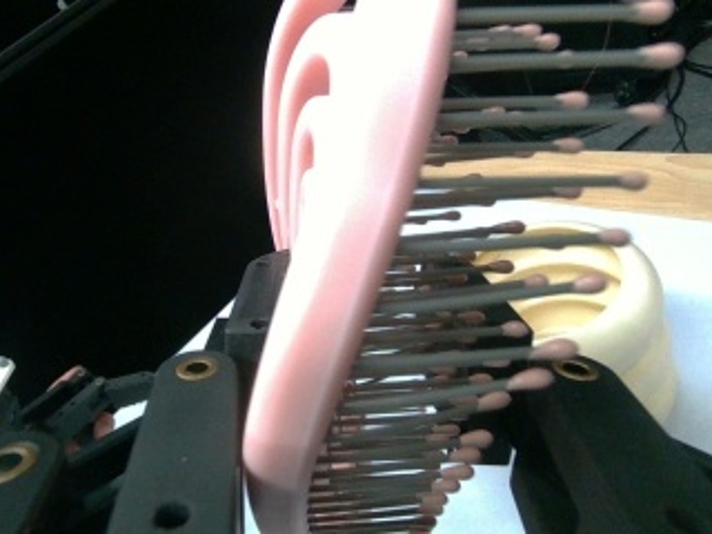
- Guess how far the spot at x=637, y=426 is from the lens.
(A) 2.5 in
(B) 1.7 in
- A
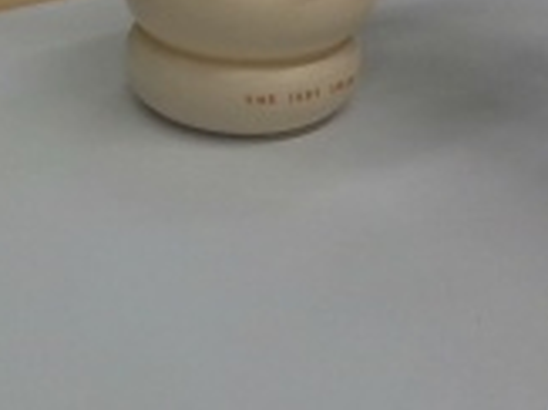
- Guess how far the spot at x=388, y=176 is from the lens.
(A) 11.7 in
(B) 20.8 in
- A
